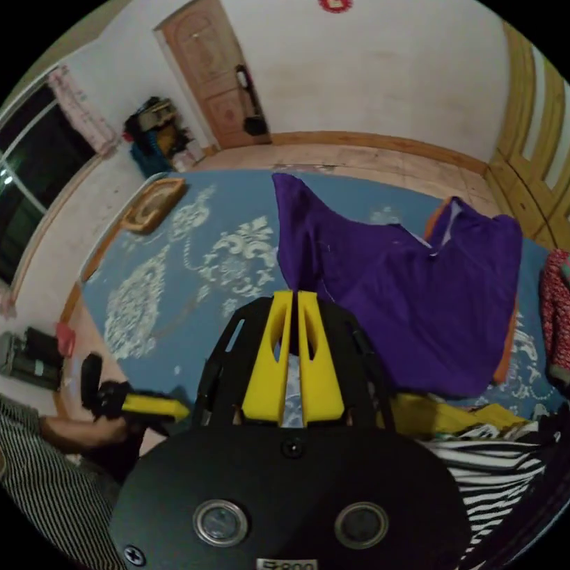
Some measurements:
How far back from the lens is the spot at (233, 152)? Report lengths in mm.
The camera is 2197mm from the spot at (233, 152).
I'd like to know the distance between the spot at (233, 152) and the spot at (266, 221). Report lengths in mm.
That's roughly 2311mm.
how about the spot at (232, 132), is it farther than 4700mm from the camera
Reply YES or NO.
NO.
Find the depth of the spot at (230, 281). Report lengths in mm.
Looks like 523mm.
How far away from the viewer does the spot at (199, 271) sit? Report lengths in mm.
Roughly 573mm from the viewpoint.
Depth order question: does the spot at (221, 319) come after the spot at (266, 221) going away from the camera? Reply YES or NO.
NO.
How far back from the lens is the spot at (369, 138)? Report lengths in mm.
It's roughly 1520mm from the lens.
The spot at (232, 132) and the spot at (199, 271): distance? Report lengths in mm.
Around 2504mm, point to point.
